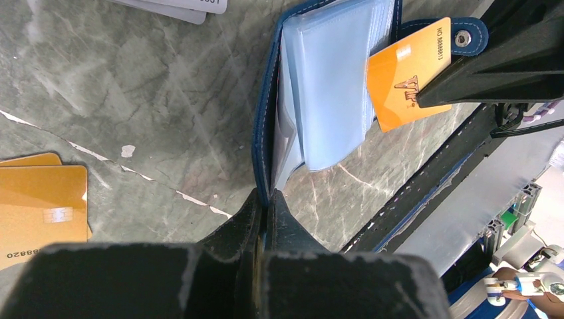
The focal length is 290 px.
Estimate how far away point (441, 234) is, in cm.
50.7
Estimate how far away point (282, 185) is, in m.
0.170
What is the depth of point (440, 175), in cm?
35.8
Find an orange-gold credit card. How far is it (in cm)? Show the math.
Position in the image: (408, 73)
Endpoints: (368, 91), (449, 62)
Apparent size = sqrt((449 - 368)**2 + (91 - 62)**2) = 86 px
True size ~ 5.5 cm
Distance = focal length * true size / apparent size = 290 * 5.5 / 86 = 18.5 cm
